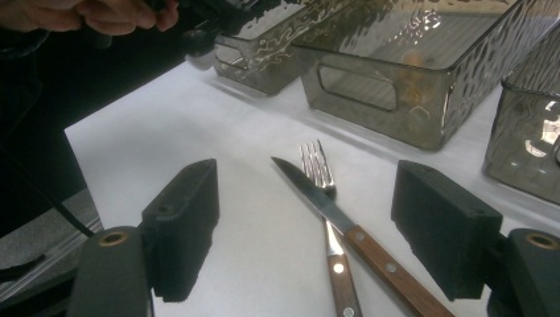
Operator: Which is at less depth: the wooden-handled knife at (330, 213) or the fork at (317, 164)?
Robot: wooden-handled knife
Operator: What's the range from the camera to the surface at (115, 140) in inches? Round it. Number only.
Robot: 16
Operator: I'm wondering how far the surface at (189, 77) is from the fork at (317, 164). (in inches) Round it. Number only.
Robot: 13
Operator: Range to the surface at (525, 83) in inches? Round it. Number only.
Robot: 7
